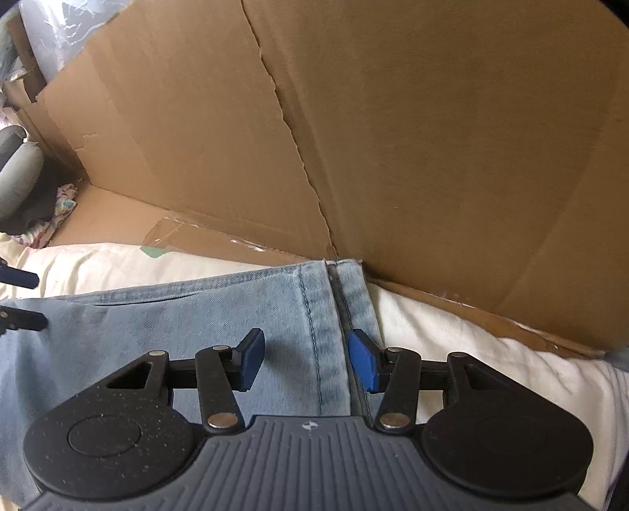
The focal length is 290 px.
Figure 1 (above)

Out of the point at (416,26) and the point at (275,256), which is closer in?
the point at (416,26)
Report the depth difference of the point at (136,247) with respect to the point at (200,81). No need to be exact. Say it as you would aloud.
one hundred twenty-nine millimetres
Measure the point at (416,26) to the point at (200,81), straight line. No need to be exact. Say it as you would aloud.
one hundred thirty millimetres
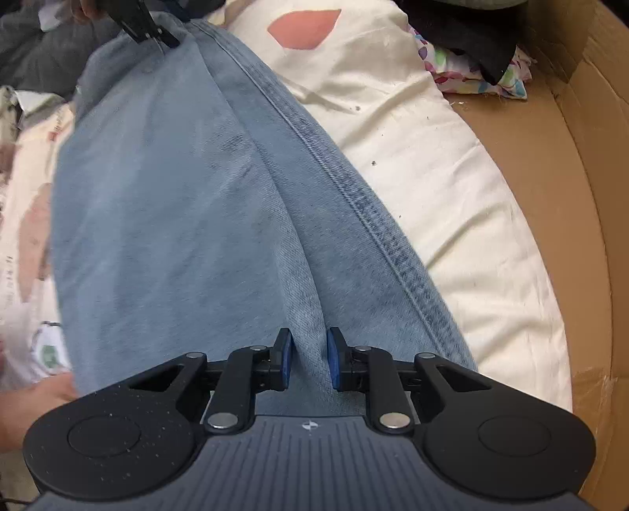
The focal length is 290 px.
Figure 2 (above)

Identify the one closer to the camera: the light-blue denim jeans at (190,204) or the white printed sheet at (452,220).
the white printed sheet
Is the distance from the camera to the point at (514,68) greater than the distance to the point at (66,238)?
no
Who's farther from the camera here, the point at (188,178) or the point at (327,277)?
the point at (188,178)
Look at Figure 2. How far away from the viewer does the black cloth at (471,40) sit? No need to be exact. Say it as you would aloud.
one hundred ninety millimetres
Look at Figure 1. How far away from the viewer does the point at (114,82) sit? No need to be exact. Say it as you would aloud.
one hundred seventy-five millimetres
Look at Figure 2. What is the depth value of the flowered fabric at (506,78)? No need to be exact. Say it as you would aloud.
two hundred five millimetres
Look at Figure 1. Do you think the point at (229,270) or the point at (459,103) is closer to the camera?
the point at (459,103)
